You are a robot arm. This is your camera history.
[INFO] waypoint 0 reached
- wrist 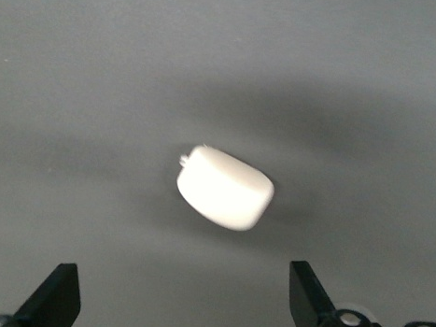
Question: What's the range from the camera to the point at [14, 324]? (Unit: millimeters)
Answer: 109

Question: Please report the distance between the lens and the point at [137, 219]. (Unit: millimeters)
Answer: 291

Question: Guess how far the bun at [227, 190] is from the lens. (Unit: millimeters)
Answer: 248

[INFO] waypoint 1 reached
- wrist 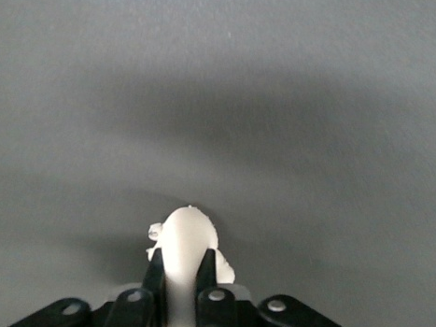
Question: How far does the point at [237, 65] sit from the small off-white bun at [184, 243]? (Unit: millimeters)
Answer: 73

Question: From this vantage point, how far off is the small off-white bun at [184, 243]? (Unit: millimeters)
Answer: 144

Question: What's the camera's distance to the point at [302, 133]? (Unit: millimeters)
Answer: 153

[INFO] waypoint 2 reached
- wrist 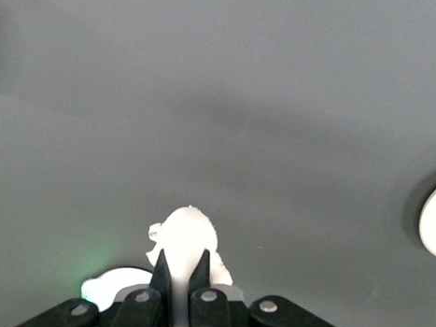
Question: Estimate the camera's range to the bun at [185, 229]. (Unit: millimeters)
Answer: 149

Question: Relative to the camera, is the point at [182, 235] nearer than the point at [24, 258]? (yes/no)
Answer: Yes

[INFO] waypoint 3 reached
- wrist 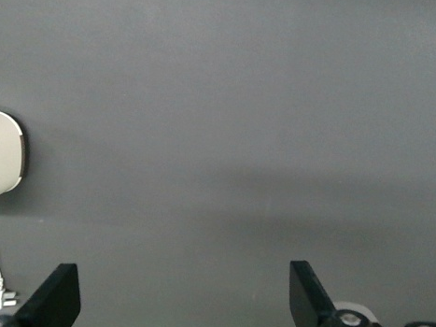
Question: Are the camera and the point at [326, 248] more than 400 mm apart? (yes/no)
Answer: Yes

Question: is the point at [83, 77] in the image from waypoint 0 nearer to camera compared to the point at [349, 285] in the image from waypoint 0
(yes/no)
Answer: Yes

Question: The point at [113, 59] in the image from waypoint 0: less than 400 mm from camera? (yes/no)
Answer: Yes

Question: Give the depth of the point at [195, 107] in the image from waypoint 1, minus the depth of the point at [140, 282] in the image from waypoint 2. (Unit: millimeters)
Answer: -521

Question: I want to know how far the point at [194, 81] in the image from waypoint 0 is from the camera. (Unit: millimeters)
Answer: 247

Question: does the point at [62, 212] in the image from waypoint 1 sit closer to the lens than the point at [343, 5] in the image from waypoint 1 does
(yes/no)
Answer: No

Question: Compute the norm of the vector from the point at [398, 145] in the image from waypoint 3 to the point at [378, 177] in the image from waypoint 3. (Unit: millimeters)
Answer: 58

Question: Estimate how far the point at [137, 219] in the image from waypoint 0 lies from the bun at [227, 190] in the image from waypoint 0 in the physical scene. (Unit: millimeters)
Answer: 87

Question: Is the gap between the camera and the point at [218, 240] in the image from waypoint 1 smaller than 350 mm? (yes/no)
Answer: Yes

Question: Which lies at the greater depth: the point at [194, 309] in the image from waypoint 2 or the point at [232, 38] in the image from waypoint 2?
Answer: point at [232, 38] in the image from waypoint 2

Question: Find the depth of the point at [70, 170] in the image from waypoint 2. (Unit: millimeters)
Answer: 587

